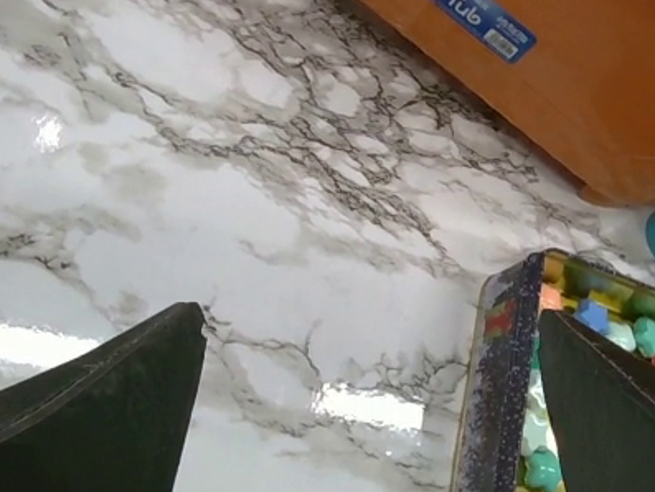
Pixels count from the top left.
Question: camera to the spot at <319, 464> distance pls
Give it in centimeters. Format: JSON
Answer: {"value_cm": 31.5}

Question: what is distance of the spot at <449, 30> to the camera
Give it in centimeters. Format: JSON
Answer: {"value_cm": 34.7}

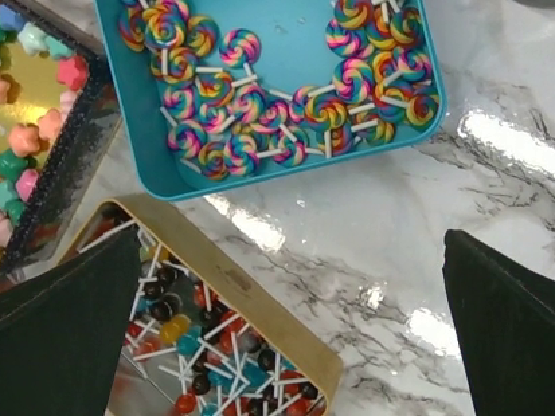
Question: camera to the spot at <217, 409> distance pls
Give it in centimeters. Format: JSON
Answer: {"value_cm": 37.5}

Question: what is distance of the spot at <131, 243> to the camera
Give it in centimeters. Format: JSON
Answer: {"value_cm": 14.6}

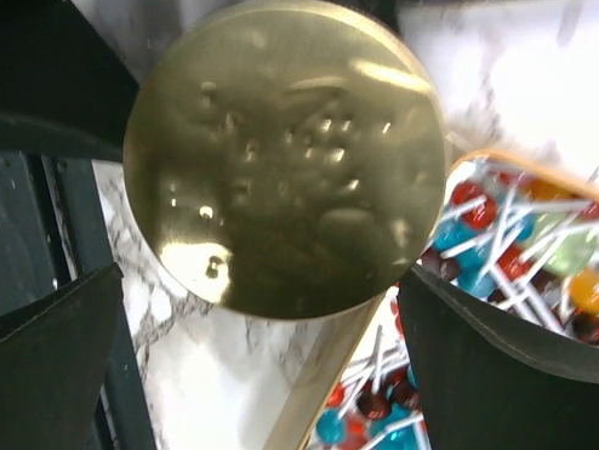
Question: camera to the spot at <486, 385> distance pls
Give it in centimeters. Format: JSON
Answer: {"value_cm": 8.7}

Question: what is distance of the spot at <307, 80> to the camera
Give it in centimeters. Format: JSON
Answer: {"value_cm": 11.1}

